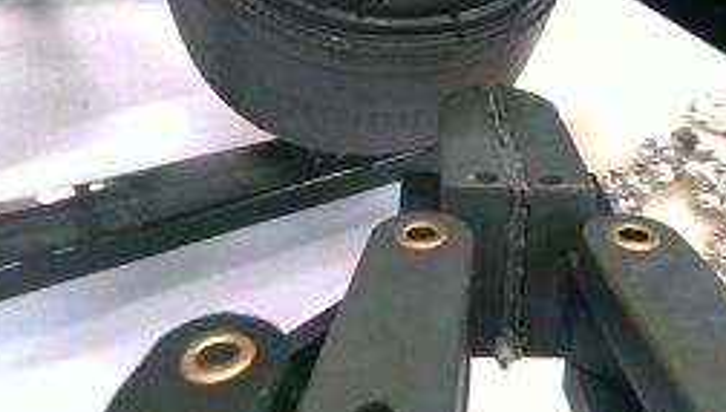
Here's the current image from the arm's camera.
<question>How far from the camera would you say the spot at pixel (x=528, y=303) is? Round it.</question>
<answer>0.09m</answer>
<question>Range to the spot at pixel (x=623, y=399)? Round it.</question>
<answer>0.08m</answer>
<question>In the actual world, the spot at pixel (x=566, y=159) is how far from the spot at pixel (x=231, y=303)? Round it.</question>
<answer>0.14m</answer>
